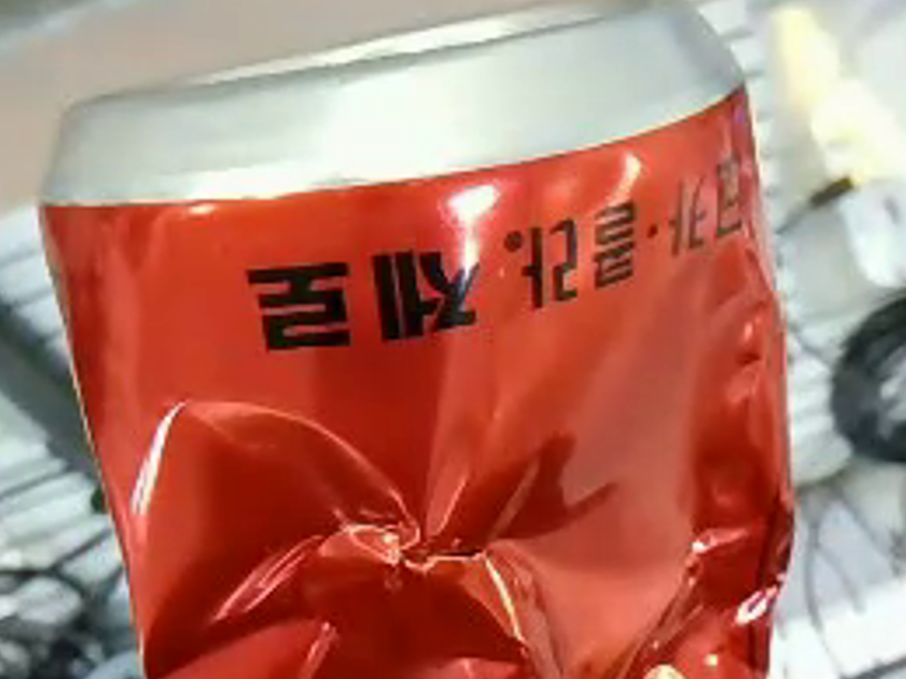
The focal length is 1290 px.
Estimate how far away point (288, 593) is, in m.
0.093
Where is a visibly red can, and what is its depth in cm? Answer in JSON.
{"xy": [421, 302], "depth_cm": 8.6}
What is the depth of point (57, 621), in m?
0.906
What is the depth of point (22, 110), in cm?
53.0
